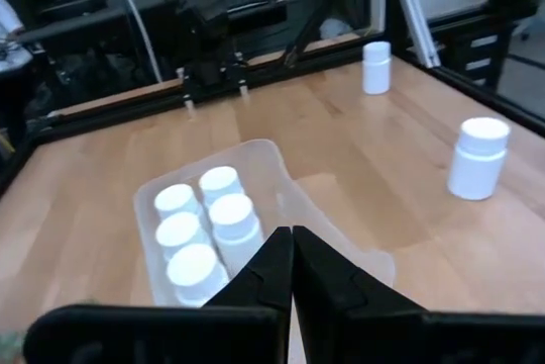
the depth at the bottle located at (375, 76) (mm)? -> 506 millimetres
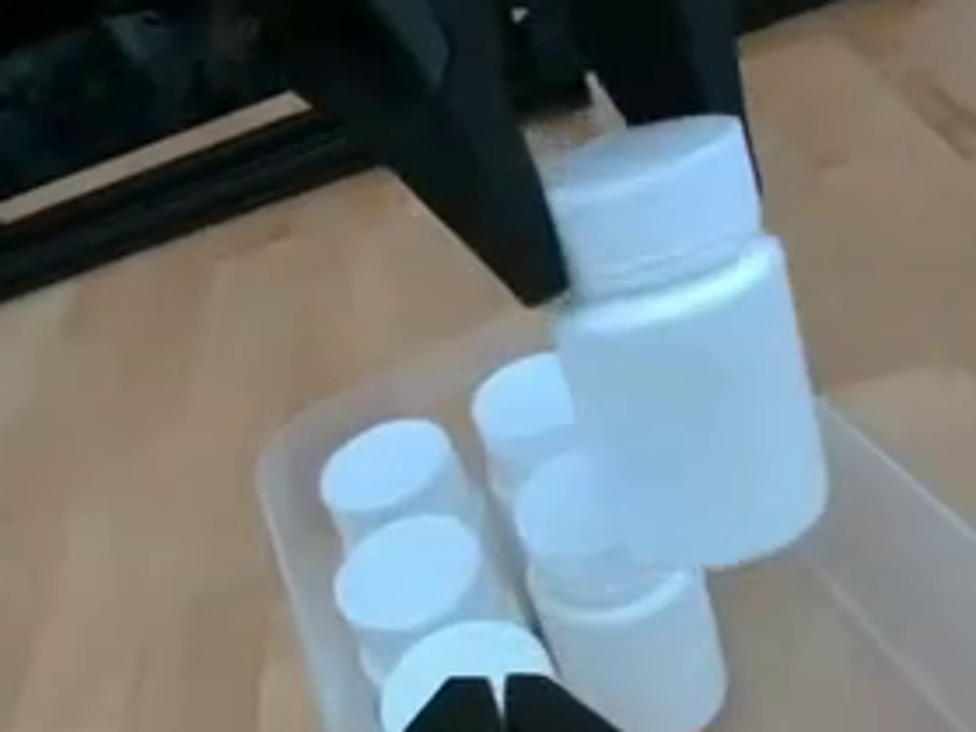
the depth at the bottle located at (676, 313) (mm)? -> 179 millimetres
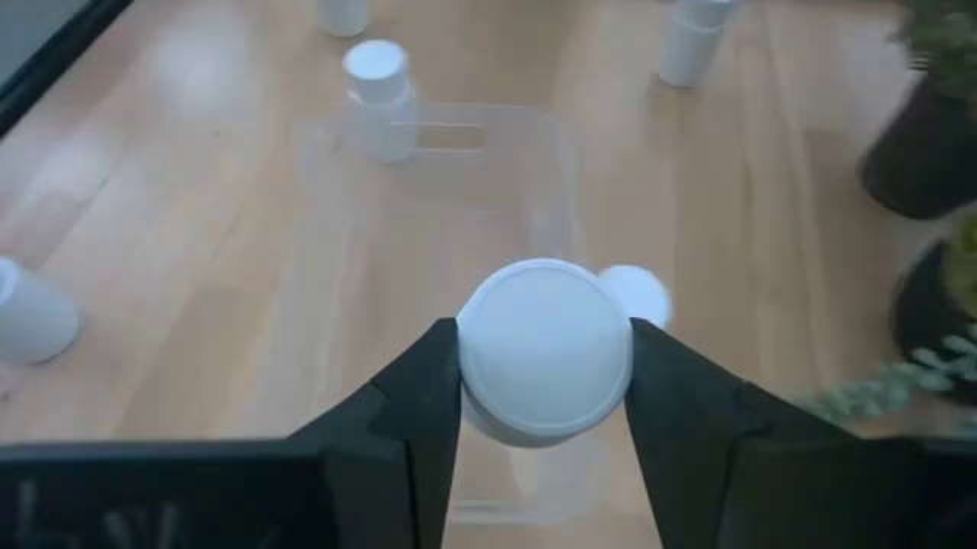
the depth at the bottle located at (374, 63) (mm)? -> 290 millimetres
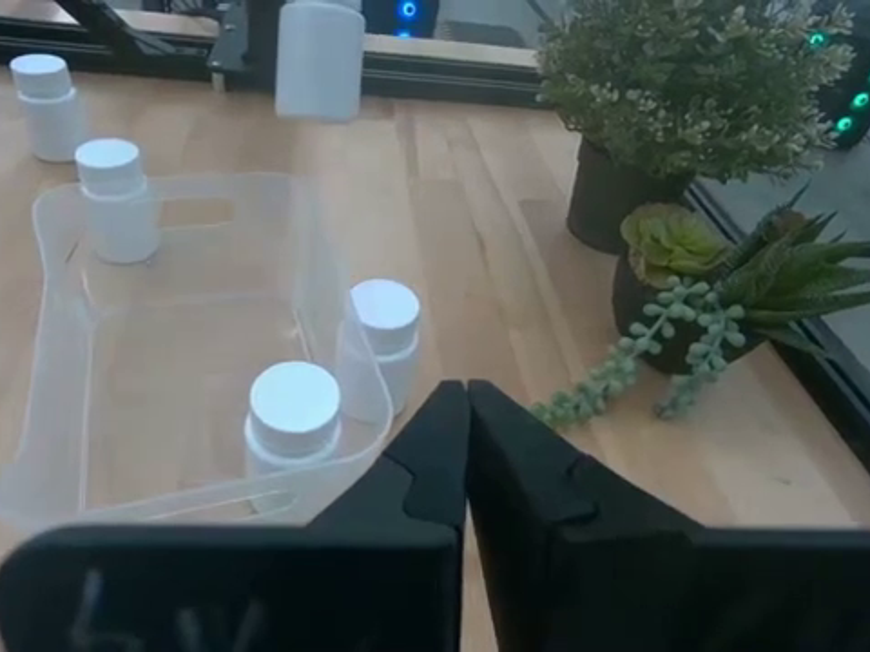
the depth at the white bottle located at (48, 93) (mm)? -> 429 millimetres
